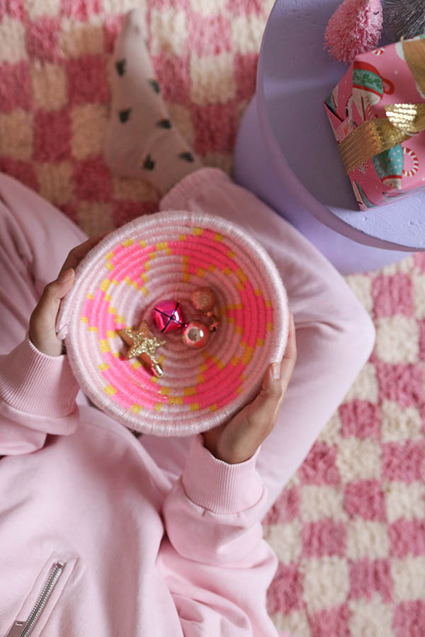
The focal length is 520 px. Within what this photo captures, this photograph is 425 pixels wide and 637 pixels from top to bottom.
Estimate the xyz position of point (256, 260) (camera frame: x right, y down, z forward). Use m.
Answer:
(0.05, -0.06, 0.53)

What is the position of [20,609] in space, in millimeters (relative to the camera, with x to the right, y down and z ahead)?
(-201, 305, 548)

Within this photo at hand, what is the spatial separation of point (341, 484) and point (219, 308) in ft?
1.54

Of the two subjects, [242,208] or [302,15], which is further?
[242,208]

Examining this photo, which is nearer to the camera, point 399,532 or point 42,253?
point 42,253

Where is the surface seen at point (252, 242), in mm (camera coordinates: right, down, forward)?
(41, -78, 534)

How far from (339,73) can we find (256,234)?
0.76 ft

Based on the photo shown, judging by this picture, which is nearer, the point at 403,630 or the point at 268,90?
the point at 268,90

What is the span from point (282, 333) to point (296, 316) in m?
0.23

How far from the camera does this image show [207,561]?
0.62m

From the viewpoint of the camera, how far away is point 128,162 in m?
0.90

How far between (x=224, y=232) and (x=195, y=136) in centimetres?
46

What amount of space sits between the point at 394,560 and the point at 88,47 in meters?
1.05

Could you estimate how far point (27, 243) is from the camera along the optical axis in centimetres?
73

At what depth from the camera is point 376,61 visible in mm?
497

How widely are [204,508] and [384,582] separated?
48 cm

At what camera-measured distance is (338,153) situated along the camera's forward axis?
0.60 m

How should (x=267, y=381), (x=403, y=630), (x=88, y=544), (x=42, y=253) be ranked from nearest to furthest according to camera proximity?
(x=267, y=381) → (x=88, y=544) → (x=42, y=253) → (x=403, y=630)

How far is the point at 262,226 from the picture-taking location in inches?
29.3

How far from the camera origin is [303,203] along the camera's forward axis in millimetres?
624

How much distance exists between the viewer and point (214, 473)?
58cm

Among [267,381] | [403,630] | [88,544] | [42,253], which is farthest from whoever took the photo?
[403,630]

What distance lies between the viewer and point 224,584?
0.62 metres
